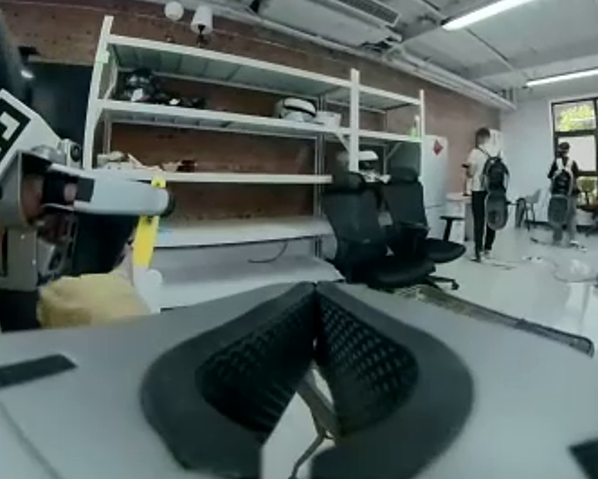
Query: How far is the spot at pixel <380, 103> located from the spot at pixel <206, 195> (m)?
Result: 2.12
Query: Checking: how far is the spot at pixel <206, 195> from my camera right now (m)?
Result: 2.40
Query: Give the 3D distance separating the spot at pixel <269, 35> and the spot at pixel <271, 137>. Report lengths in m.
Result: 1.09
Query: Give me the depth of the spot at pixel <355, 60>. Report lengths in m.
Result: 2.75
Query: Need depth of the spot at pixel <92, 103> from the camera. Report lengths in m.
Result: 1.30
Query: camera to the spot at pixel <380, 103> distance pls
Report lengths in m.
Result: 2.70
